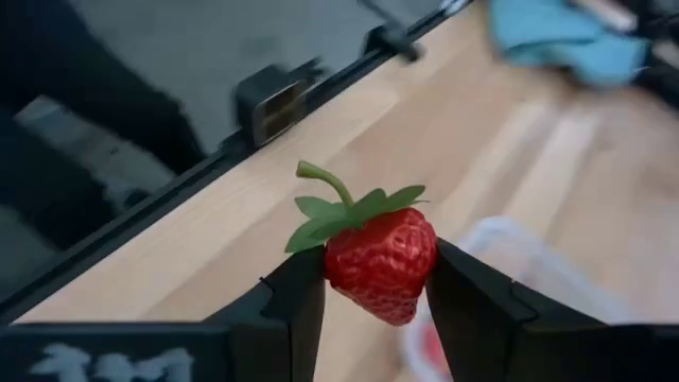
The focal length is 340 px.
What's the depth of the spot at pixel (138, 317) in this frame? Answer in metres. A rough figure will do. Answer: Approximately 0.20 m
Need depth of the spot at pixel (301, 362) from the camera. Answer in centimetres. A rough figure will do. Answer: Approximately 7 cm
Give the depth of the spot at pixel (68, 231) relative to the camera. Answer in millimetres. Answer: Approximately 527 mm
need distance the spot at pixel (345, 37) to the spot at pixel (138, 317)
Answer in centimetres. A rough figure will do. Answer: Approximately 133 cm
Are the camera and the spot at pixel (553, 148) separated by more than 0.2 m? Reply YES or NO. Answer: YES
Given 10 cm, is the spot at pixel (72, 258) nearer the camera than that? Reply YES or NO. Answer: NO
